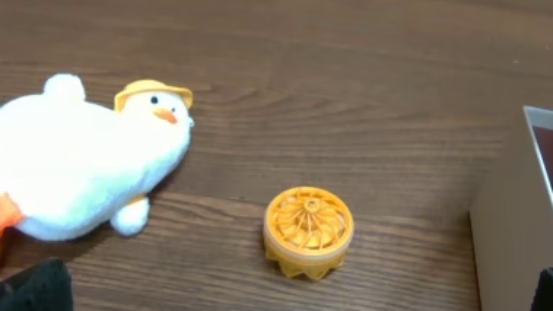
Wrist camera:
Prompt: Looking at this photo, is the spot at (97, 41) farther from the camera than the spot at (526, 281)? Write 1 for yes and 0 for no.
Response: 1

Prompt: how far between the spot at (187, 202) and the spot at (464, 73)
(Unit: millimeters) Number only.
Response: 300

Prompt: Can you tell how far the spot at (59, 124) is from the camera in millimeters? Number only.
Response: 249

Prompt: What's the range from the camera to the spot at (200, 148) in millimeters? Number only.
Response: 345

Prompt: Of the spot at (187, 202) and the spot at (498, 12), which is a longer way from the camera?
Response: spot at (498, 12)

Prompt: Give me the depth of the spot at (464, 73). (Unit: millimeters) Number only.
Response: 450

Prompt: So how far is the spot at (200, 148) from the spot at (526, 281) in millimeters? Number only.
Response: 222

